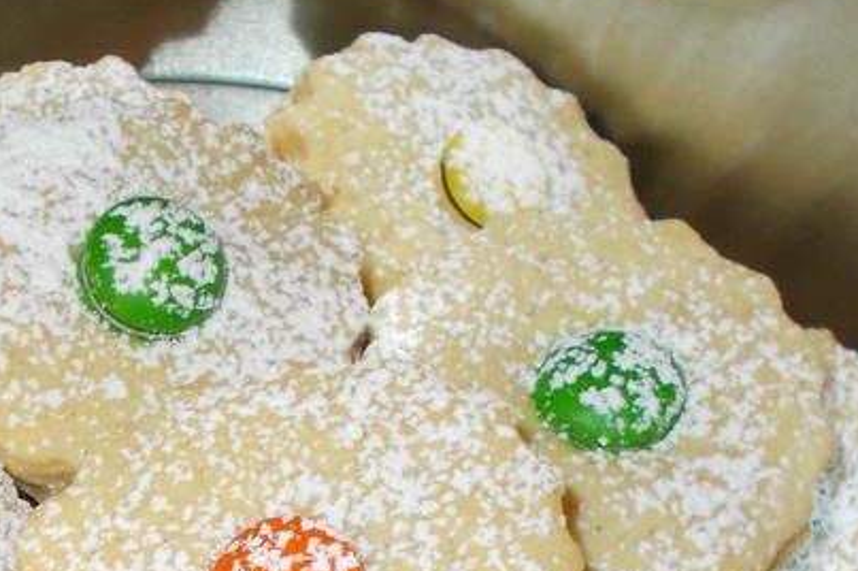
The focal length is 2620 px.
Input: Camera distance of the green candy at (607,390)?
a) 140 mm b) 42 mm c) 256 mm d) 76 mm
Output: c) 256 mm
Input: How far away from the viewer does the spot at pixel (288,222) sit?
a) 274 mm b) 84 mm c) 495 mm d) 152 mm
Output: a) 274 mm
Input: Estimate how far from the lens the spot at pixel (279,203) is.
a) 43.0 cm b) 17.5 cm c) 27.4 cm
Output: c) 27.4 cm
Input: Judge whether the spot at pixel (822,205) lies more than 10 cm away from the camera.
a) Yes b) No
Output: a) Yes
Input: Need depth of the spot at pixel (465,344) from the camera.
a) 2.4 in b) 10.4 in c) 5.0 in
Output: b) 10.4 in
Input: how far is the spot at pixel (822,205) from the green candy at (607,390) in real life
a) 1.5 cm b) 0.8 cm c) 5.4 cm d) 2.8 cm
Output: c) 5.4 cm
